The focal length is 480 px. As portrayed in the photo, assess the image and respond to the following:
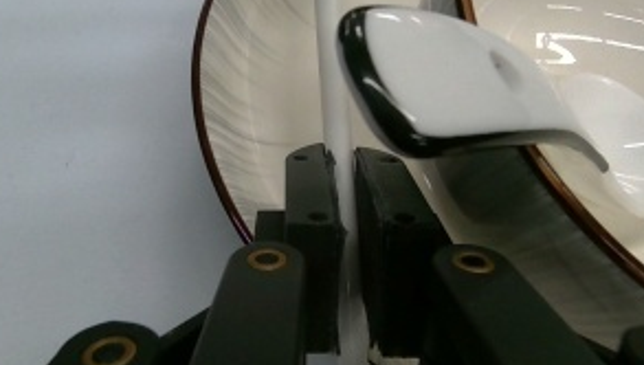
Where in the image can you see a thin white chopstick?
(326, 29)

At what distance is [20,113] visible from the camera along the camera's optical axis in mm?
134

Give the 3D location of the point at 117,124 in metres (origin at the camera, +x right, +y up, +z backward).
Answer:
(-0.061, 0.017, -0.138)

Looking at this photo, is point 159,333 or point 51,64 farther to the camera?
point 51,64

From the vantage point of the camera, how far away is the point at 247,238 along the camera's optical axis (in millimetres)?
86

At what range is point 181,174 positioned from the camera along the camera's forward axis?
0.135m

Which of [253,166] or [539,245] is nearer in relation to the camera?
[539,245]

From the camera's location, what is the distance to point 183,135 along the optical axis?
14.0cm

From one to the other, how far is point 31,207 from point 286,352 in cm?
10.2

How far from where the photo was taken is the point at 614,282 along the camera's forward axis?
6.5 centimetres

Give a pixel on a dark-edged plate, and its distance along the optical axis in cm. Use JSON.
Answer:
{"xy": [267, 82], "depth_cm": 13.7}

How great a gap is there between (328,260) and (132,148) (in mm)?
83

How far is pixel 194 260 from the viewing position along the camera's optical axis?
0.125 m

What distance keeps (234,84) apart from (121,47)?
0.167 feet

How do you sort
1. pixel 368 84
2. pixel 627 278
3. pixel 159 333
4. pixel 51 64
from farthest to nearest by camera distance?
1. pixel 51 64
2. pixel 159 333
3. pixel 627 278
4. pixel 368 84

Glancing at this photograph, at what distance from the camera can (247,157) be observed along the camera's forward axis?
0.396ft

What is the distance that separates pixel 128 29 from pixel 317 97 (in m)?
0.068

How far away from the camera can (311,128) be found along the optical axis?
0.141 m

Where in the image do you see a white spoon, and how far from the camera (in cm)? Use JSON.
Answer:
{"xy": [451, 82], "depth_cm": 5.0}

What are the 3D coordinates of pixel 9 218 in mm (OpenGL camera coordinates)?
(-83, -10, -121)
